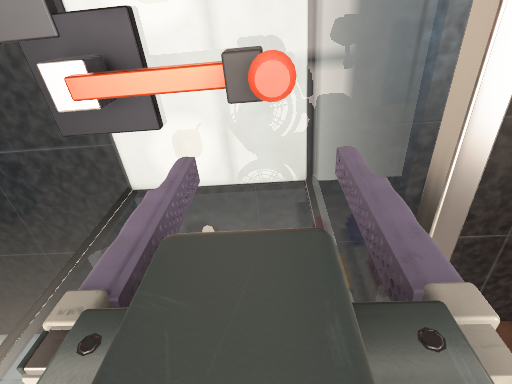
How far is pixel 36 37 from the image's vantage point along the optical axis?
0.679 ft

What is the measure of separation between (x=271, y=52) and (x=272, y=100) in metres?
0.03

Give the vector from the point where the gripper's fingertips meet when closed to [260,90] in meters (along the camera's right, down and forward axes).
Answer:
(-0.003, -0.042, -0.004)

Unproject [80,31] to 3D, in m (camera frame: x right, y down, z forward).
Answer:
(-0.127, -0.116, 0.205)

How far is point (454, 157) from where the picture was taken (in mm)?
215

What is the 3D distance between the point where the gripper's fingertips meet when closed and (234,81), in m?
0.05

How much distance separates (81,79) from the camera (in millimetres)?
186

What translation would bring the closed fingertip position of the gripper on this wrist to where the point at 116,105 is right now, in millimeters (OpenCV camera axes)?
(-120, -55, 65)

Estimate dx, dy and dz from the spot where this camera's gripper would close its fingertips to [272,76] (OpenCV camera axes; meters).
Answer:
(0.004, -0.049, -0.008)

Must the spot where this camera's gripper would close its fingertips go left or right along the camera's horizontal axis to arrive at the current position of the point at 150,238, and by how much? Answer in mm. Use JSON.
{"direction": "left", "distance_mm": 44}

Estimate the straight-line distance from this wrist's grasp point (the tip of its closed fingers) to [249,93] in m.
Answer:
0.05

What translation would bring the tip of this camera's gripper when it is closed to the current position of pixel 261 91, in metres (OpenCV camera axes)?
(-0.002, -0.042, -0.004)

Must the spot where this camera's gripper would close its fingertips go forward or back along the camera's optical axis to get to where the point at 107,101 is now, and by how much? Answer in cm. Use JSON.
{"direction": "forward", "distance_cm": 4.8}

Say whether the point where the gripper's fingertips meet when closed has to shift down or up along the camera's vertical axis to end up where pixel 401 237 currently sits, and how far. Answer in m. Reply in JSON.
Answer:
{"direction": "down", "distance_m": 0.031}

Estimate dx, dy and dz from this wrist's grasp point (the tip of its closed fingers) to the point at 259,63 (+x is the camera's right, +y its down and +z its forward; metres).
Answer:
(-0.004, -0.055, -0.011)

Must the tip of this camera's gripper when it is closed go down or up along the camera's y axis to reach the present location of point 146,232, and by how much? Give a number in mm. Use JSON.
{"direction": "down", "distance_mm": 31}

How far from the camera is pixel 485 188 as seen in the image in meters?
1.25

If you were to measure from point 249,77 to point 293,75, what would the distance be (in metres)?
0.03

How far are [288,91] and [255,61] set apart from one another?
0.03 metres

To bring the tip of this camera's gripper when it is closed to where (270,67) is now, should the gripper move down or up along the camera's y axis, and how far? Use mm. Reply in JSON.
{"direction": "up", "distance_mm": 53}
